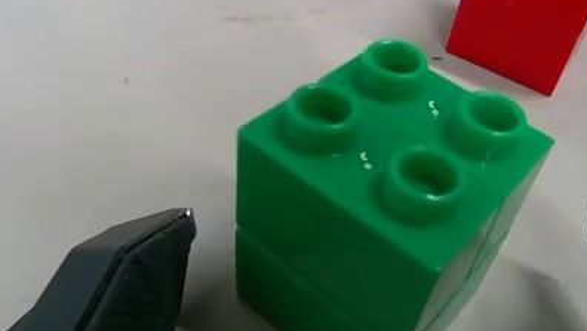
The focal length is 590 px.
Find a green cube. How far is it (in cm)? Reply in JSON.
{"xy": [384, 180], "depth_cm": 7.4}
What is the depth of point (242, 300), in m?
0.102
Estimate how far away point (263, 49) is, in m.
0.155
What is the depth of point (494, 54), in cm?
16.0
